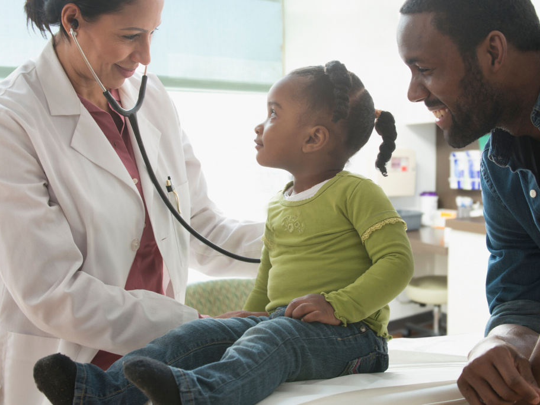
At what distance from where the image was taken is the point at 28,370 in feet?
3.48

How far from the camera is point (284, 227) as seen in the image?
1.08 m

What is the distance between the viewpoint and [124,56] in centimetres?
116

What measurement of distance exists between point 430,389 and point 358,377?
0.46 ft

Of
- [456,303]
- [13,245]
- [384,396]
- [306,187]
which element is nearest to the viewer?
[384,396]

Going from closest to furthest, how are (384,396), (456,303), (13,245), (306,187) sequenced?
(384,396) → (13,245) → (306,187) → (456,303)

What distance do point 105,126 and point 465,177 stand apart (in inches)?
110

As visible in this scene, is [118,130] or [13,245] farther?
[118,130]

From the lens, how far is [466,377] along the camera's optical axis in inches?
30.1

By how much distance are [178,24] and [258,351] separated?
2.14 meters

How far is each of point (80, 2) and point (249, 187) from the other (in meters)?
1.73

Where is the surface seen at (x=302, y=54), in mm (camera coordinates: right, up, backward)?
(209, 967, -2977)

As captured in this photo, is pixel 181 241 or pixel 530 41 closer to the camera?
pixel 530 41

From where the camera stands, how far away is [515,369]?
720mm

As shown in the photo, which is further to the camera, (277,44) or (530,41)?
(277,44)

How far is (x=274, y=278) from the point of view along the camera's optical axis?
1.06m

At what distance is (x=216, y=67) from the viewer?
8.55 ft

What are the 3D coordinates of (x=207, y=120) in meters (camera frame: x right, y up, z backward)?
(-0.36, 0.47, -2.61)

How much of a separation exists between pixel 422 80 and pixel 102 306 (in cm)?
84

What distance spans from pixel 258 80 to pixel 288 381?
2.15 m

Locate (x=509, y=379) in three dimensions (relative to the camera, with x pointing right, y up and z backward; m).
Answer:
(0.37, -0.28, -0.71)

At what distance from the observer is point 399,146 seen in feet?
11.6

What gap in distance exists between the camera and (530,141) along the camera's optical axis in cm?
103
